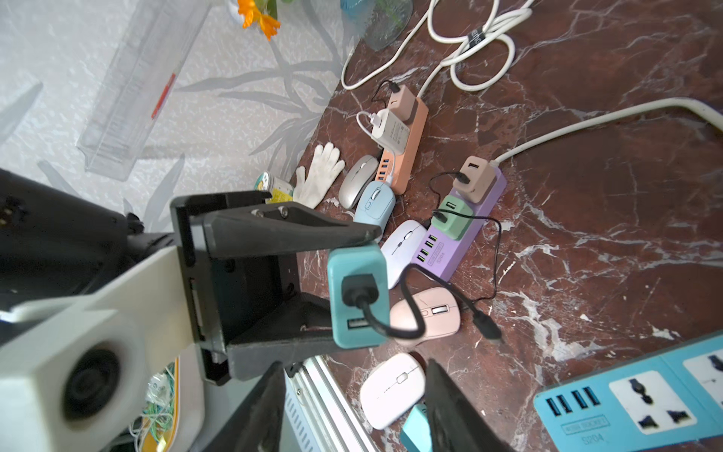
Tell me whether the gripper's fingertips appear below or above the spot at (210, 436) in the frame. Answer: above
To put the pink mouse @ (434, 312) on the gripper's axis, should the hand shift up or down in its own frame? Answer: down
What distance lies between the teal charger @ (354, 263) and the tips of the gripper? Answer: approx. 39 millimetres
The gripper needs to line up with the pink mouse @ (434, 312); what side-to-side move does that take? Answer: right: 103 millimetres
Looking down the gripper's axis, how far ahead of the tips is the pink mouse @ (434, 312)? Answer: approx. 185 millimetres
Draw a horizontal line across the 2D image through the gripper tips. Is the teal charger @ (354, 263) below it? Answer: no
